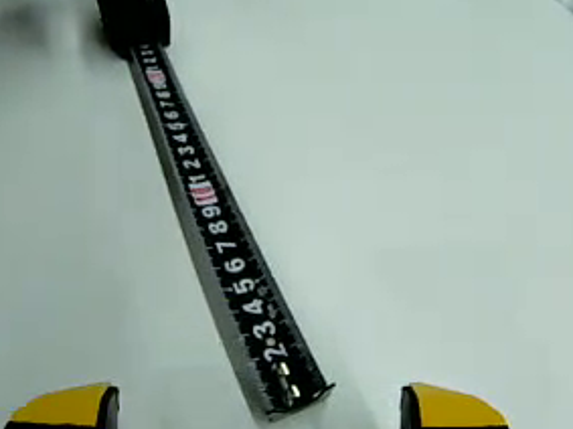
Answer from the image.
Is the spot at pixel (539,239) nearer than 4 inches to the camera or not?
no
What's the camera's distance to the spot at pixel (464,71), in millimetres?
about 258 millimetres
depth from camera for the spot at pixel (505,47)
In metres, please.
about 0.276 metres
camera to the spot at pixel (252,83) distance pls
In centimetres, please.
about 24.8 centimetres
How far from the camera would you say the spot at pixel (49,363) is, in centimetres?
about 15.6 centimetres
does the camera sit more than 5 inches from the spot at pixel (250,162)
yes
